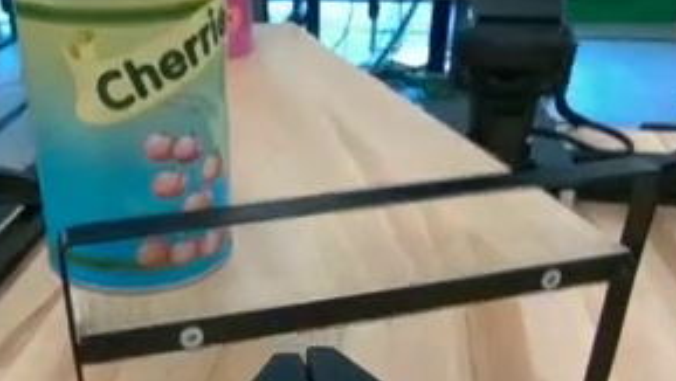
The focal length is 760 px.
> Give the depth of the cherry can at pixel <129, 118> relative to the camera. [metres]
0.22 metres
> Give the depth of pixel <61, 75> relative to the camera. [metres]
0.22 metres
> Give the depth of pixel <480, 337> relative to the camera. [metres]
0.49 metres
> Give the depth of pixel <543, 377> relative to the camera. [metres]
0.45 metres
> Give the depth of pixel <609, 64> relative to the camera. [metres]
3.84 metres
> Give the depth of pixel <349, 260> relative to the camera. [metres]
0.27 metres
